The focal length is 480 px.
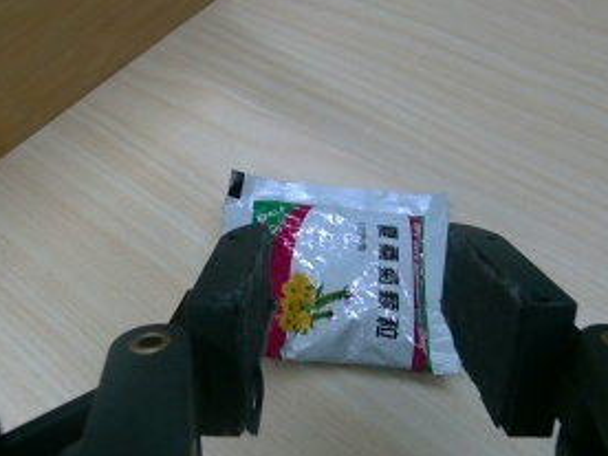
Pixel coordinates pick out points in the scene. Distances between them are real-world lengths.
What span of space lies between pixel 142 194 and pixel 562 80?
0.196m

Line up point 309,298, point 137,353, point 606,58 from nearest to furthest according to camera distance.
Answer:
1. point 137,353
2. point 309,298
3. point 606,58

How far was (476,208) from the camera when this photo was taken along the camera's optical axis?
0.608 feet

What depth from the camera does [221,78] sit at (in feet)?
0.748

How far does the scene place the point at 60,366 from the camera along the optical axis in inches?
6.27

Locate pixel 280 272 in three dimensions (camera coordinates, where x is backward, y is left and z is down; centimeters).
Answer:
(-15.9, 0.8, 1.5)

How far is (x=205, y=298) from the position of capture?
73mm

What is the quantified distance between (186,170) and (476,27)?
6.43 inches

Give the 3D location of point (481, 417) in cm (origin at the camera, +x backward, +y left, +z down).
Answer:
(-14.5, -5.5, 5.8)

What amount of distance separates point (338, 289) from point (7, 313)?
0.382ft

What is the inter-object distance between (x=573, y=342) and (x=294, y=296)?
96 mm

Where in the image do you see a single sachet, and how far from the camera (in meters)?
(346,285), 0.157 meters

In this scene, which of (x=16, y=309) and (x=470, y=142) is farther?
(x=470, y=142)

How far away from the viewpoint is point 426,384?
5.96 inches

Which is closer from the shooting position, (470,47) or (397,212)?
(397,212)

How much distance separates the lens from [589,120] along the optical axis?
0.207 metres

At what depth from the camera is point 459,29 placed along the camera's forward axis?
0.241 m

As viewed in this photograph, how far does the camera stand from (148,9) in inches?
9.00
